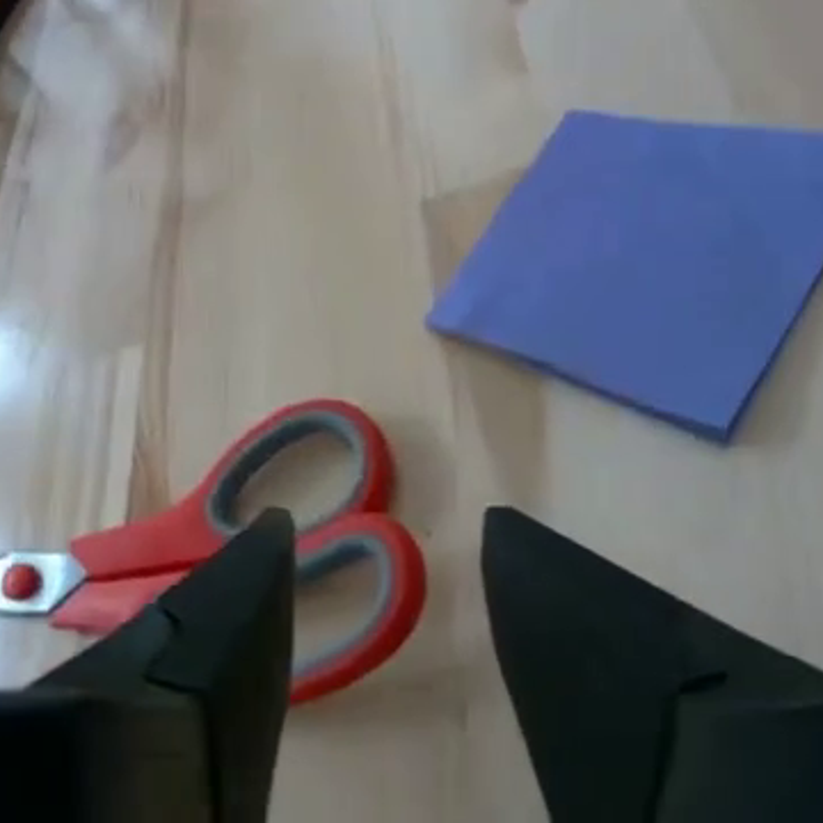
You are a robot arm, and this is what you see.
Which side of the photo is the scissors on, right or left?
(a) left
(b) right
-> (a) left
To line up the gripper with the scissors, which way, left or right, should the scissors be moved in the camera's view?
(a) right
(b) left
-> (a) right
